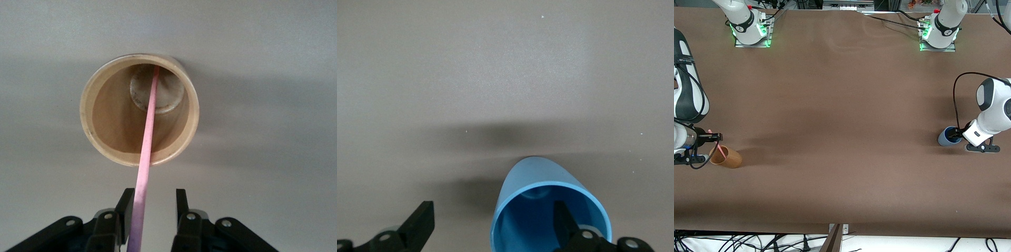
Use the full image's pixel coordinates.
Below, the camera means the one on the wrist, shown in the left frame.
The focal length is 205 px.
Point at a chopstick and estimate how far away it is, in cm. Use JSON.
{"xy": [146, 152], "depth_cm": 15.1}
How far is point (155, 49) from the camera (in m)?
0.242
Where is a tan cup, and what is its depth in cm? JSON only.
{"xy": [105, 115], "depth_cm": 16.9}
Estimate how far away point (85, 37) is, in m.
0.241
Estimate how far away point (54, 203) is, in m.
0.330
